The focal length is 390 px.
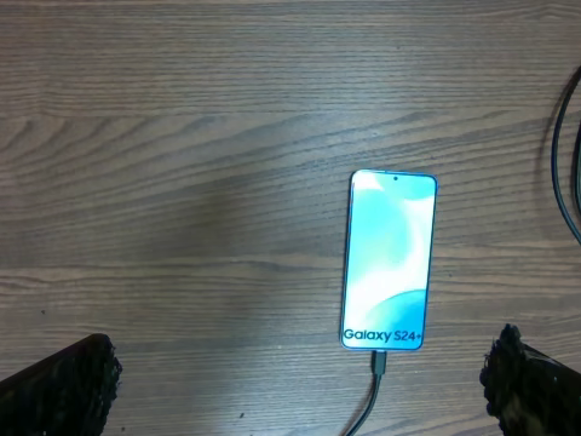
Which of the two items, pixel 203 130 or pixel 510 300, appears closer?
pixel 203 130

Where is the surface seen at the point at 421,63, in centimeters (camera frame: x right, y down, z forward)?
(11.4, -13.4, 33.5)

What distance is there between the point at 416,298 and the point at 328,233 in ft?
0.321

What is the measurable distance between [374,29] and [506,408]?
0.319 metres

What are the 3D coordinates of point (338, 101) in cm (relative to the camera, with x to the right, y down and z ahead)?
(4.1, -10.0, 33.6)

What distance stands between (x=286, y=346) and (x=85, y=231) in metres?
0.199

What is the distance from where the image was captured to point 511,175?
346mm

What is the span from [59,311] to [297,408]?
22.4 centimetres

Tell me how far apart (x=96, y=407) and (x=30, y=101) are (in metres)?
0.323

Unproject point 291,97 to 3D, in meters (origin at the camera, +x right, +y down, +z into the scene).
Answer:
(0.001, -0.102, 0.334)

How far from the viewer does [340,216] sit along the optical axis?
344mm

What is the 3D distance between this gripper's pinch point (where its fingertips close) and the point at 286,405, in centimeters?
29.6

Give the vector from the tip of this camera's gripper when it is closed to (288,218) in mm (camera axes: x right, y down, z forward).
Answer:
(-5, -33, 247)

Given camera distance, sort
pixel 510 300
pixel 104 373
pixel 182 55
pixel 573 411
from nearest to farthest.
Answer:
pixel 573 411 → pixel 104 373 → pixel 182 55 → pixel 510 300

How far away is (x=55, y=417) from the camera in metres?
0.077

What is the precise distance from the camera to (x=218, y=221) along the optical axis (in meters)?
0.341

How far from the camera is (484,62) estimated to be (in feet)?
1.104

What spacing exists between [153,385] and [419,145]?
0.316 meters

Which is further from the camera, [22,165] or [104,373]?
[22,165]

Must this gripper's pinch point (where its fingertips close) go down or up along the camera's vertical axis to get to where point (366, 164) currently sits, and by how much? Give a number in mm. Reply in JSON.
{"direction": "up", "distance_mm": 81}

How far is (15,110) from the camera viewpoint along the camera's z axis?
0.328 metres

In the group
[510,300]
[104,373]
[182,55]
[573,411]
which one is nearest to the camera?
[573,411]

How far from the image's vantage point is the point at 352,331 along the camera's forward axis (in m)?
0.345

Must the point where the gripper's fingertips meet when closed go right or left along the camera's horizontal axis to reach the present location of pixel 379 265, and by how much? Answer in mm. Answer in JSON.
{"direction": "right", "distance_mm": 75}

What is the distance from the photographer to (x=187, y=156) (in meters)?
0.335

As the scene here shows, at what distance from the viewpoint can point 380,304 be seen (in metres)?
0.343
